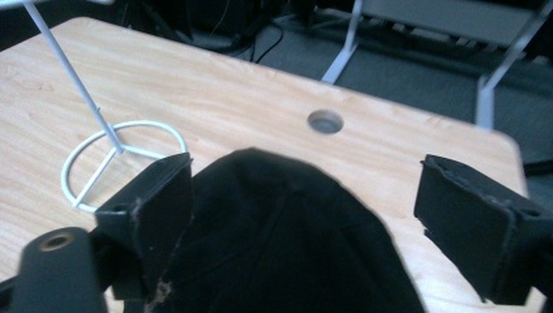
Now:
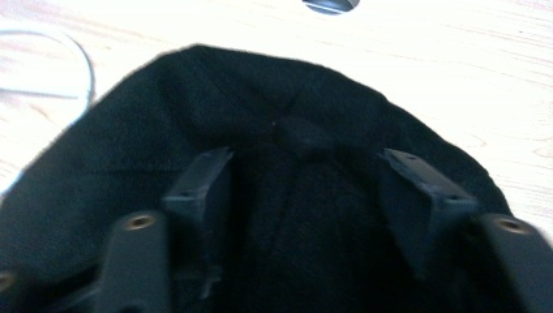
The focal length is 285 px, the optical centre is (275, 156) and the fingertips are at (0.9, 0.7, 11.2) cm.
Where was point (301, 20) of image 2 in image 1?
[308, 136]
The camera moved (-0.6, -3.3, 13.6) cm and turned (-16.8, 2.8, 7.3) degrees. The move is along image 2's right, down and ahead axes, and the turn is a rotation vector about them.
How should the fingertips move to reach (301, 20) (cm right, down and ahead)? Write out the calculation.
In image 1: (308, 136)
Lens distortion: small
Without the rotation = (308, 136) rotated by (16.8, -2.8, -7.3) degrees = (287, 45)
Parallax in y = 45 - 20 = 25 px
Pixels from centre = 45 - 156 = -111 px
Depth = (focal length * move down - pixels from centre * move ahead) / parallax = (285 * (-3.3) - (-111) * 13.6) / 25 = (-940.5 - (-1509.6)) / 25 = 569.1 / 25 = 22.8 cm
Right of the camera = (x - centre x) * depth / focal length = (301 - 275) * 22.8 / 285 = 2.1 cm
Down from the camera = (y - centre y) * depth / focal length = (20 - 156) * 22.8 / 285 = -10.9 cm
From the fingertips = (right, down, depth) - fingertips = (2.1, -10.9, 22.8) - (0.9, 0.7, 11.2) = (1.2, -11.6, 11.6) cm
Between the fingers? no
